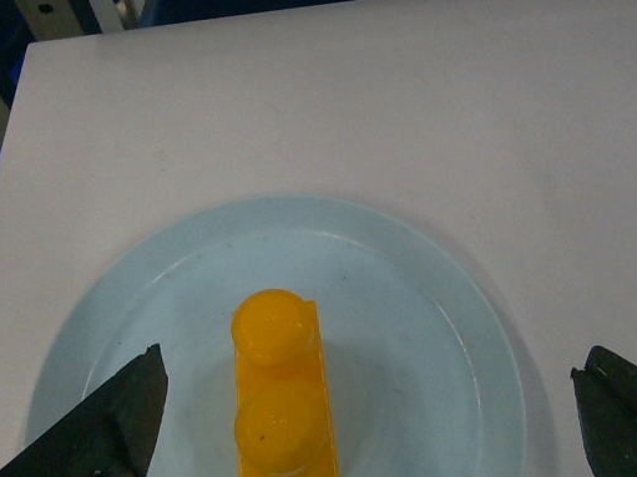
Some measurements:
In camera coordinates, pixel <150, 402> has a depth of 9.3 centimeters.
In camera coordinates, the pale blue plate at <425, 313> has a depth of 21.5 centimeters.
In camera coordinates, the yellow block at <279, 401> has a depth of 14.2 centimeters.
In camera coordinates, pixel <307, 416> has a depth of 14.0 centimeters.
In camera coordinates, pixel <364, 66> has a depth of 33.0 centimeters.
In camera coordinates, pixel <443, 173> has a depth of 27.0 centimeters.
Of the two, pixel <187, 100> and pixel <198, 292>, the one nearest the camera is pixel <198, 292>.
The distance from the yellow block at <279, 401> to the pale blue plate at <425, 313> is 9.4 centimeters.
